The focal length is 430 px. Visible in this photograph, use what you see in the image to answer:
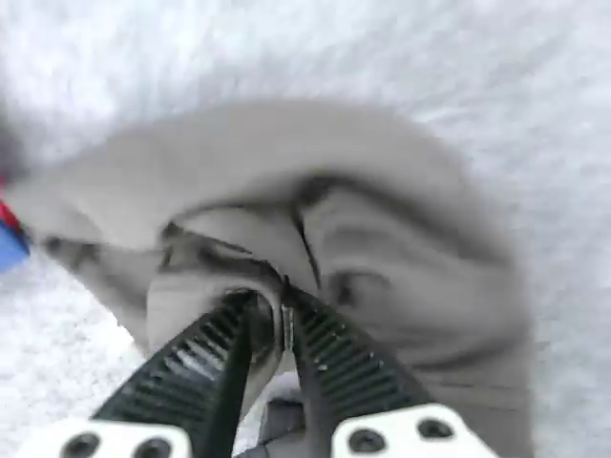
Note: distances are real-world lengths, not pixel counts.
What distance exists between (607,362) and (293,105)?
18.2cm

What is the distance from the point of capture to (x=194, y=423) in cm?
8.1

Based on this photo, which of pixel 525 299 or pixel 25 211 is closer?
pixel 25 211

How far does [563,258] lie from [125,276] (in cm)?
17.8

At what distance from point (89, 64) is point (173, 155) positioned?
4.6 cm

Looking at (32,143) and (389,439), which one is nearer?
(389,439)

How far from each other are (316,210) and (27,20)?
0.124 m

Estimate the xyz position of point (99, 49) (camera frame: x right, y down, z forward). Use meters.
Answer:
(-0.070, -0.064, 0.158)

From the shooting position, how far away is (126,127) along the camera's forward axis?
0.165 m

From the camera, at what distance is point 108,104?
0.533 feet

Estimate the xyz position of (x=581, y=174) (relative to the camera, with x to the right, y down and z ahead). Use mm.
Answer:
(115, -21, 175)

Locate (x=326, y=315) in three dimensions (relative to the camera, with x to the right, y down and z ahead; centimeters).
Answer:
(0.9, 2.4, 11.6)

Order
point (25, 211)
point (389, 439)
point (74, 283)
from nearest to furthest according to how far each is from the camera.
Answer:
point (389, 439) < point (25, 211) < point (74, 283)

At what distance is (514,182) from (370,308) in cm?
7.7

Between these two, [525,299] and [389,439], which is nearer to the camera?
[389,439]

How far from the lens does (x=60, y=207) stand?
0.153 metres

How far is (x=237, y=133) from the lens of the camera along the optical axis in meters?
0.155

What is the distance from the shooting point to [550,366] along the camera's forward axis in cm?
19.7

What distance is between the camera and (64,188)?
0.151 metres

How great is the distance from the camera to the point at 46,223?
6.11 inches

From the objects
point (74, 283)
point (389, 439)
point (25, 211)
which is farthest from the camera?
point (74, 283)

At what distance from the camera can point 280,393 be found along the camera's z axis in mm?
194
